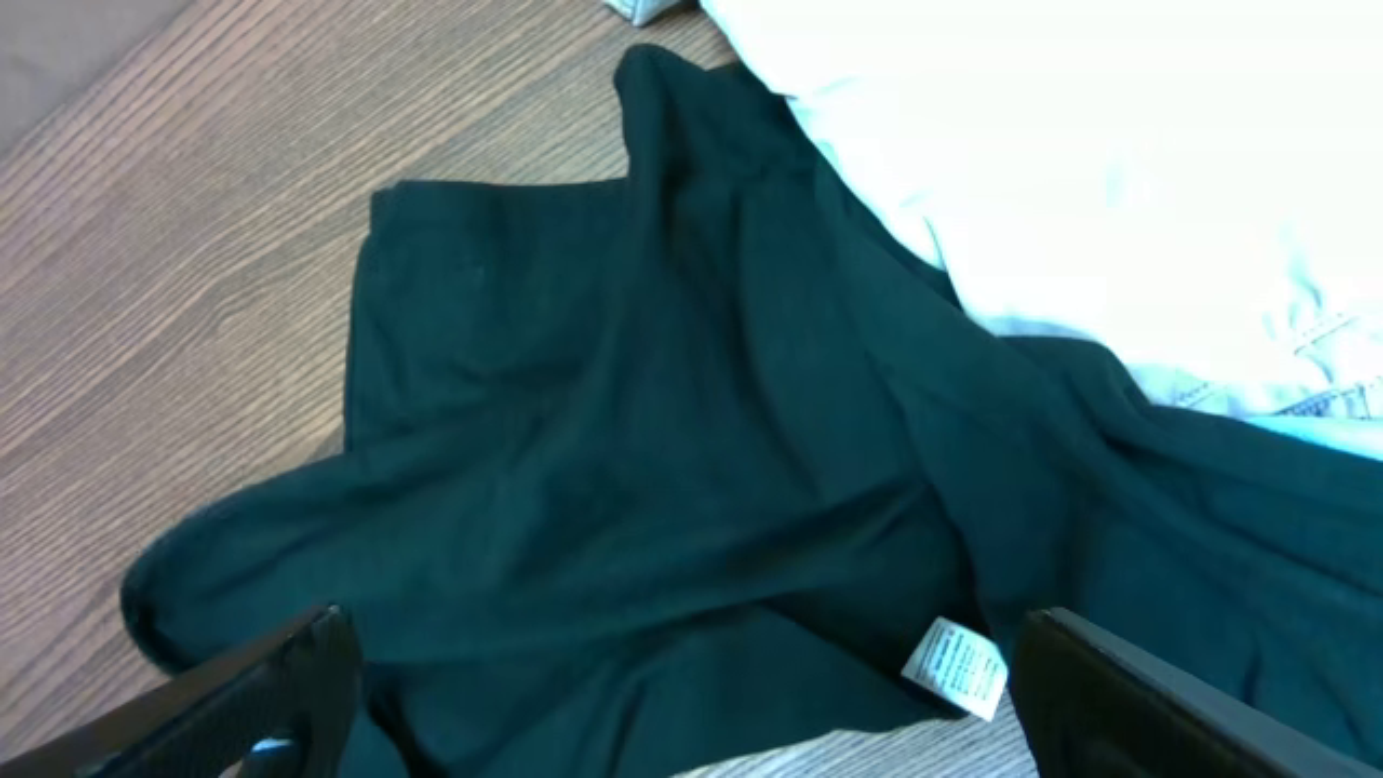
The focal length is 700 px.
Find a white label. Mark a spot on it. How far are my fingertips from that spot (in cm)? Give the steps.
Where the fingertips would meet: at (683, 643), depth ~ 9.5 cm
White label: at (956, 668), depth ~ 25.2 cm
Ahead = object depth - fingertip depth = 25.2 - 9.5 = 15.7 cm
Right of the fingertips ~ 9.8 cm
Down from the fingertips ~ 6.7 cm
Total distance = sqrt(ahead**2 + right**2 + down**2) = sqrt(15.7**2 + 9.8**2 + 6.7**2) = 19.7 cm
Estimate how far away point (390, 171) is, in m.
0.341
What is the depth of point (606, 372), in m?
0.298
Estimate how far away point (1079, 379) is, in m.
0.204
